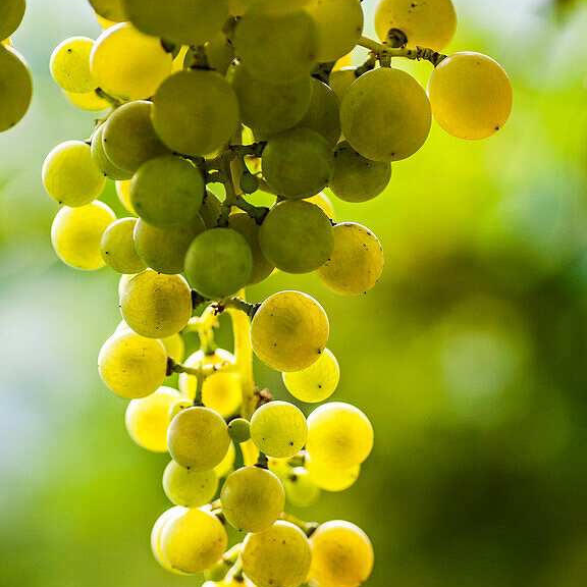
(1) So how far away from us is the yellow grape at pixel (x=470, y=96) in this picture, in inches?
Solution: approx. 9.0 inches
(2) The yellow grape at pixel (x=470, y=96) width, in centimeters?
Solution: approx. 1.5 centimeters
